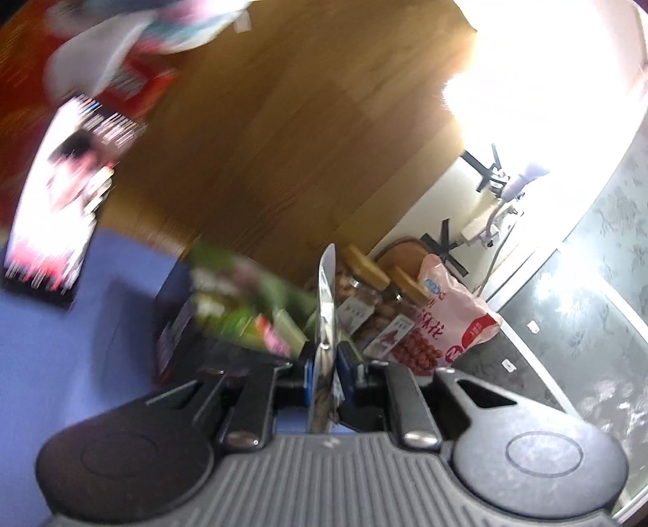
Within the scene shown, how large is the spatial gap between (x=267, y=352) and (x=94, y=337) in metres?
0.148

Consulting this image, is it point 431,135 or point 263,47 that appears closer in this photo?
point 263,47

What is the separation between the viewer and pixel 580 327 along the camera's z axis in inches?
21.80

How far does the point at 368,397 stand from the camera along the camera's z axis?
9.8cm

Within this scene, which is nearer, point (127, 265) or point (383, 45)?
point (127, 265)

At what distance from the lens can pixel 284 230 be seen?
0.442 meters

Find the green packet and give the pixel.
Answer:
(247, 300)

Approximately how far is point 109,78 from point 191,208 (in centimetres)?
23.2

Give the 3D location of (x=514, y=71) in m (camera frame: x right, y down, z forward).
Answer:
(0.332, -0.375, 0.373)

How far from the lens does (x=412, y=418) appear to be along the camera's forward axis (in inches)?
2.66

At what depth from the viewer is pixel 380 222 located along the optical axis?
0.500 m

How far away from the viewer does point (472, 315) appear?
1.874 feet

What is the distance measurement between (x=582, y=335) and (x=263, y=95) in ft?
2.705

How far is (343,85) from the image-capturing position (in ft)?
1.062

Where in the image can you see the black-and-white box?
[65, 195]

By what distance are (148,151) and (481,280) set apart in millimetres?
790

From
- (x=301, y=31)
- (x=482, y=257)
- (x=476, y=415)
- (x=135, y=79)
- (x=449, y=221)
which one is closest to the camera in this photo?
(x=476, y=415)

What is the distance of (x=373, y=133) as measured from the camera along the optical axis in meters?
0.383

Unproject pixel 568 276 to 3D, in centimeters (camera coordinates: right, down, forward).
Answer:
(62.8, -0.5, 61.6)
